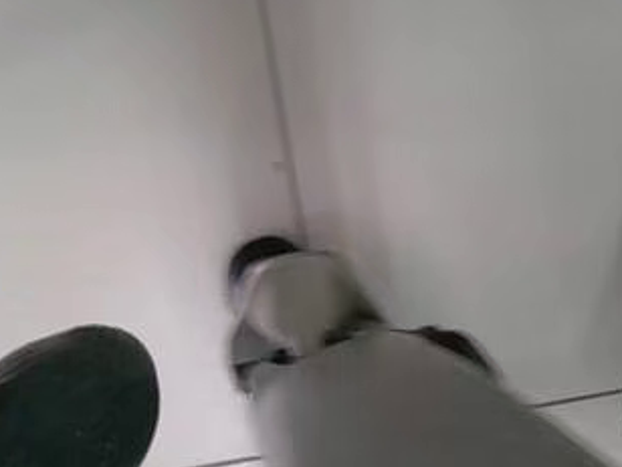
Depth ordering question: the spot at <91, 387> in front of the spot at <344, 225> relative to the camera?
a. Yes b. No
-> a
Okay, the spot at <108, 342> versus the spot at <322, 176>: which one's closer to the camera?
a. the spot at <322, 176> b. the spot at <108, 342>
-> b
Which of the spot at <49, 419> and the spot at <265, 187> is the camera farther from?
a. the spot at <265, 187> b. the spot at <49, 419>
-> a
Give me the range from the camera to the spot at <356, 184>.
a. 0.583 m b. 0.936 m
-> a
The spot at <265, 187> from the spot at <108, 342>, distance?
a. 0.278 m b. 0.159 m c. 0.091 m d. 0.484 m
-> d
